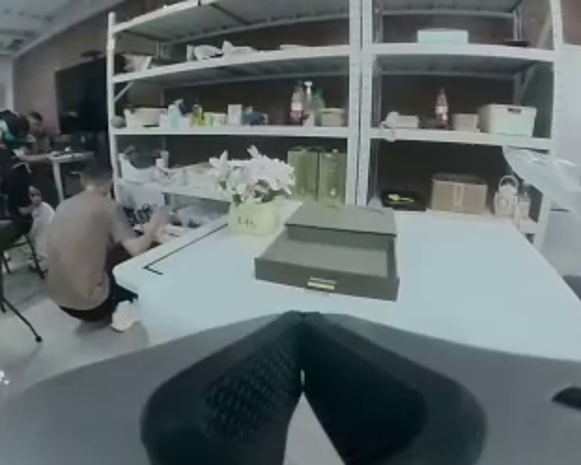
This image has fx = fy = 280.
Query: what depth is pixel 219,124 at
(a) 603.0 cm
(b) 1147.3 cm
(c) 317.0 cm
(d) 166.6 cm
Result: (d)
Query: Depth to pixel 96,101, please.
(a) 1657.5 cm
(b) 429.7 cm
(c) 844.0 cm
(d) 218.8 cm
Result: (d)
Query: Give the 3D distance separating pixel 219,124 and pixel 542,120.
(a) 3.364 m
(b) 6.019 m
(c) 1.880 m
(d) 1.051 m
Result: (c)
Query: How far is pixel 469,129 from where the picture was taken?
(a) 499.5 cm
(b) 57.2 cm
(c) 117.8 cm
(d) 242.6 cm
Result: (c)
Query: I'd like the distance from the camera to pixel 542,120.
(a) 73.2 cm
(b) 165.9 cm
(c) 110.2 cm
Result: (c)
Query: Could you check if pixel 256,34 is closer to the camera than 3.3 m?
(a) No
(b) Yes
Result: (b)
